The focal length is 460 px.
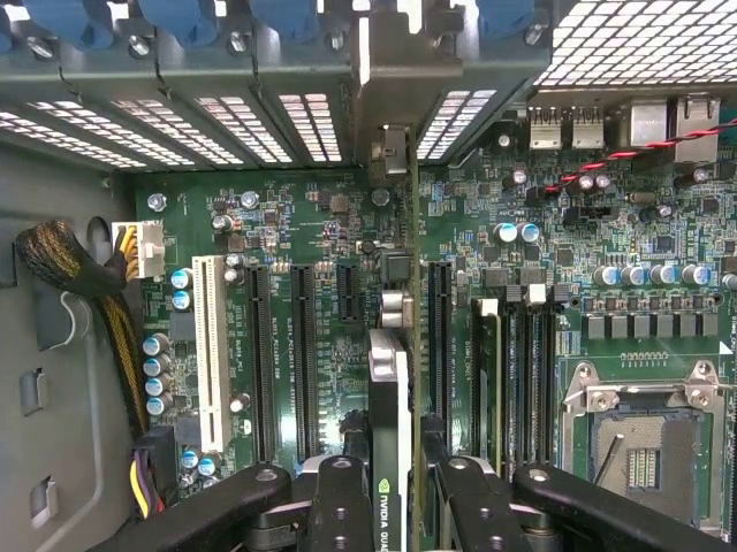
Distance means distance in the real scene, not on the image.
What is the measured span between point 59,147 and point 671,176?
0.806 ft

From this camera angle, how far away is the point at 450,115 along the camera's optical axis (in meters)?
0.129

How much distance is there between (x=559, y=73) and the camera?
15.2 cm

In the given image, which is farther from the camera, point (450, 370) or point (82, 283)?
point (450, 370)

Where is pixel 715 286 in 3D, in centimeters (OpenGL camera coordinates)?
(16.1, -0.2, -20.7)

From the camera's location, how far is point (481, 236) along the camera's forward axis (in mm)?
205

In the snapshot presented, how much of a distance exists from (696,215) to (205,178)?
0.732ft

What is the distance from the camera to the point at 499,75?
0.099m

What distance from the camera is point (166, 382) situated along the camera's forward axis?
20.5 centimetres

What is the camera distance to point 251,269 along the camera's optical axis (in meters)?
0.201

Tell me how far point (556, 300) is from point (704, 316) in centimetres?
7.3

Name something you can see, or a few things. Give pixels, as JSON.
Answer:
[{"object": "edge-on gpu", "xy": [390, 403]}]

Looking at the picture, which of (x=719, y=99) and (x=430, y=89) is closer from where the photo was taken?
(x=430, y=89)

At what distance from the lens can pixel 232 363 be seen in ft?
0.680

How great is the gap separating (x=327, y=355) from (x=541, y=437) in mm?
106

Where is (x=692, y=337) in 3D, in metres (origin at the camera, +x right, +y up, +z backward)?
(0.151, -0.026, -0.208)

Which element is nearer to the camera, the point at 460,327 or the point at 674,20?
the point at 674,20

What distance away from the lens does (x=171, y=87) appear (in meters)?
0.101
